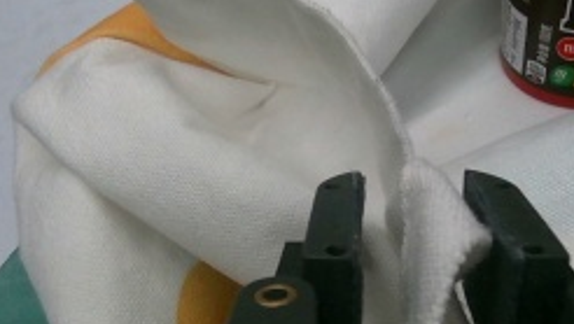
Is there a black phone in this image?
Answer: No.
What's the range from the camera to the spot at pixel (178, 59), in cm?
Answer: 16.4
